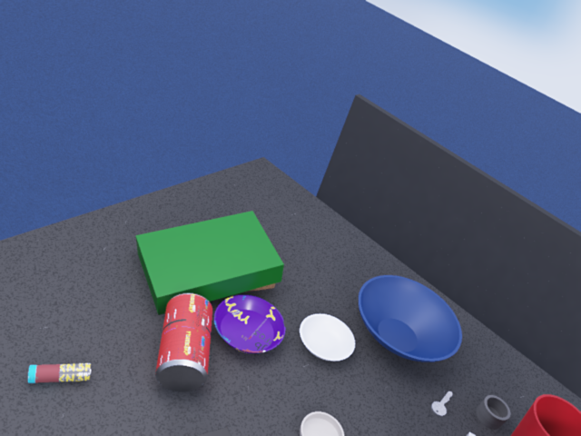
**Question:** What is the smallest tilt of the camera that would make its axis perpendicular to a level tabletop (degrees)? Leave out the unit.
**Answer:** 54

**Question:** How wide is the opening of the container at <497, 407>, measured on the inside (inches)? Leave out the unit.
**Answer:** 1.3

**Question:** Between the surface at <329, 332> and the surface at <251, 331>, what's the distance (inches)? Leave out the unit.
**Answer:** 5.2

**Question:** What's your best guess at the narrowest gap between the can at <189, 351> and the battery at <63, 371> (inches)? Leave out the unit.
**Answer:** 3.2

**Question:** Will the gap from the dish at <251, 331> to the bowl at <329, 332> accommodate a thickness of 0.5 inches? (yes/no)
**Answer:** Yes.

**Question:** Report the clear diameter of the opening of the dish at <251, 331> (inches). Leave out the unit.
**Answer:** 4.2

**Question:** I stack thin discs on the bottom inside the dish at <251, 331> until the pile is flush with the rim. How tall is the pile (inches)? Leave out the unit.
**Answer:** 0.7

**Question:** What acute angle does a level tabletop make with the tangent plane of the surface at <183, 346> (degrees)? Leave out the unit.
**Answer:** 8

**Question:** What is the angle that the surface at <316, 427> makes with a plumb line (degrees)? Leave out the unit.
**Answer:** 90

